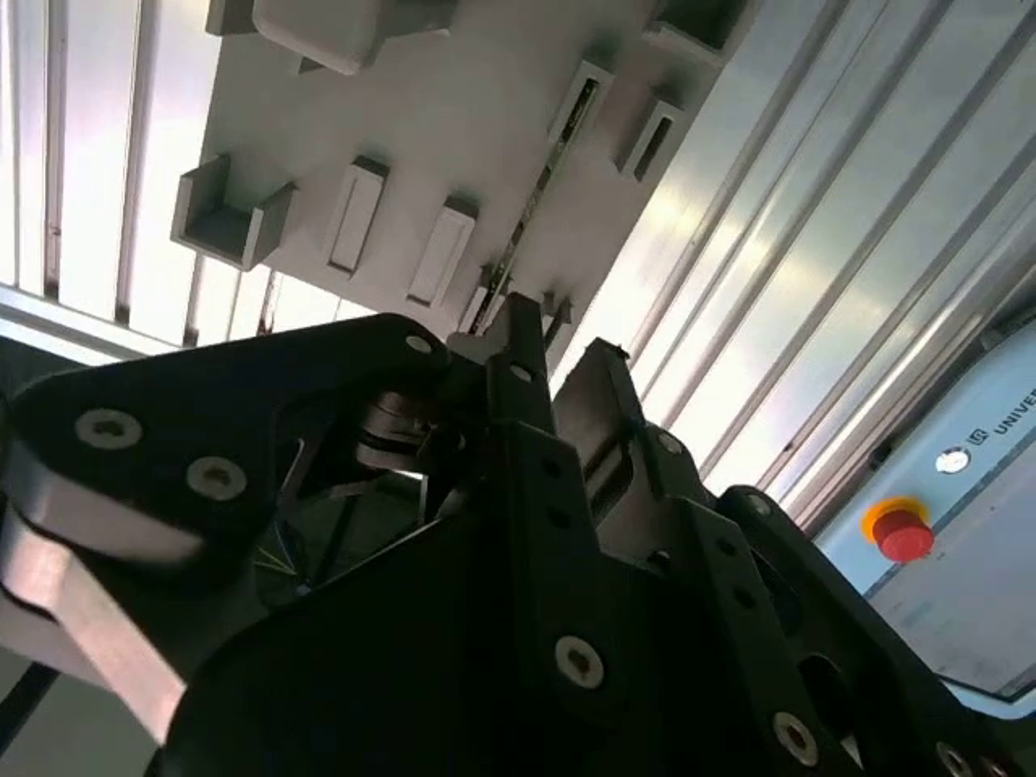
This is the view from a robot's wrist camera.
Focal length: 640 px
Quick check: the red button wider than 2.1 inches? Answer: Nope
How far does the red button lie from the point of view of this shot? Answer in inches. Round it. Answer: 14
